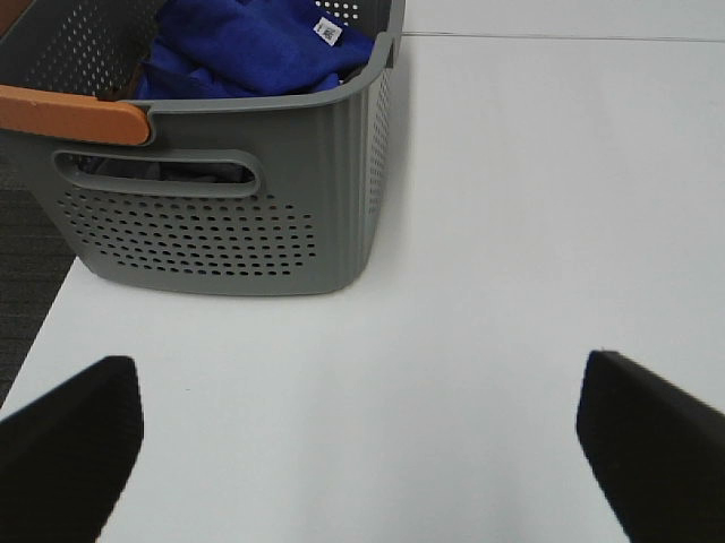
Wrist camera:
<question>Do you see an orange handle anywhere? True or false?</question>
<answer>true</answer>
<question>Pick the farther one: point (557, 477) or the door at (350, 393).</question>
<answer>door not visible</answer>
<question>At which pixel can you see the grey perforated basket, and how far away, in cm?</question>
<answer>(225, 216), 35.5 cm</answer>
